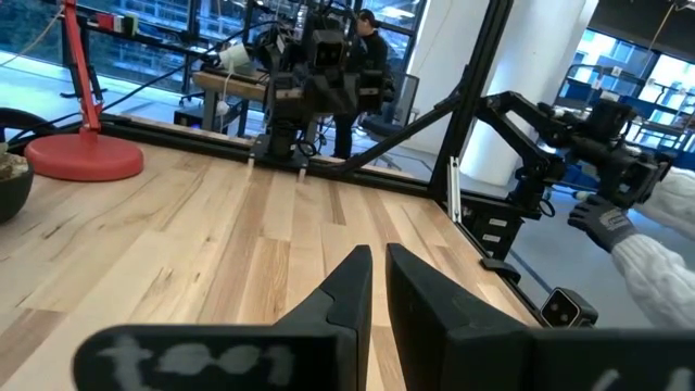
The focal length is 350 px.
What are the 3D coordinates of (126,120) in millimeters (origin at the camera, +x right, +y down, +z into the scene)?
(-481, -172, 751)

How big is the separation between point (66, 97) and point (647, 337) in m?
4.955

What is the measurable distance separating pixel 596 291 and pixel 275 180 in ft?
9.559

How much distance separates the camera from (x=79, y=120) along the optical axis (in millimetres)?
669

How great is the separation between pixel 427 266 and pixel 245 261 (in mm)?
365

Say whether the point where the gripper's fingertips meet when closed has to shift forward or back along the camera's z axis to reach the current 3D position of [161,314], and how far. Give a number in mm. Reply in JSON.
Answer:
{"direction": "forward", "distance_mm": 201}

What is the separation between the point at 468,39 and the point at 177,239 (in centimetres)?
458.8

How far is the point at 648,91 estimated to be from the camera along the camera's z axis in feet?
14.316

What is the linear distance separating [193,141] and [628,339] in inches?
32.01

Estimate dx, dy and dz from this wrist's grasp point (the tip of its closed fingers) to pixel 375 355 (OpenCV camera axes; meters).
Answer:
(0.014, 0.127, 0.219)

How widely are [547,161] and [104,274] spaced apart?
829mm

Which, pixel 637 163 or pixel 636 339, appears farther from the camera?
pixel 637 163

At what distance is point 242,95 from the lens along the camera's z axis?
2.042 meters

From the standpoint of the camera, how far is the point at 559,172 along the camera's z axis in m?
0.775

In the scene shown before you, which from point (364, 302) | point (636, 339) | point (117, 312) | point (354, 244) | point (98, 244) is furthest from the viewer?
point (354, 244)

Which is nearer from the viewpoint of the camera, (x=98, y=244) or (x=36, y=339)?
(x=36, y=339)

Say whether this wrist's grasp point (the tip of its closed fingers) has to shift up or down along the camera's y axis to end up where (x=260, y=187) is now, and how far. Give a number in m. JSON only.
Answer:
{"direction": "up", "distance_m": 0.041}

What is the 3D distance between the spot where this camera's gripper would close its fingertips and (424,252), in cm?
46.4

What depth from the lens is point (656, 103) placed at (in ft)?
14.378

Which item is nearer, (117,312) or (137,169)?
(117,312)

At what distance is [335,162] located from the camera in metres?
0.857

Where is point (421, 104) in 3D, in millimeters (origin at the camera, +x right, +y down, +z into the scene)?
(919, -1209, 4483)

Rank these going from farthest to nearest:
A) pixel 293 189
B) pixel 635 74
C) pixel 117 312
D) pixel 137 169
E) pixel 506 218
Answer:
pixel 635 74
pixel 506 218
pixel 293 189
pixel 137 169
pixel 117 312

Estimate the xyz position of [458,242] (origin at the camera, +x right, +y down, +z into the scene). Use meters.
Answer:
(0.194, 0.077, 0.624)

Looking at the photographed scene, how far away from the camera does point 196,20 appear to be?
3813mm

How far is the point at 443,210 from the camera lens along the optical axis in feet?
2.541

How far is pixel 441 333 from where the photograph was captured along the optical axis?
0.201 feet
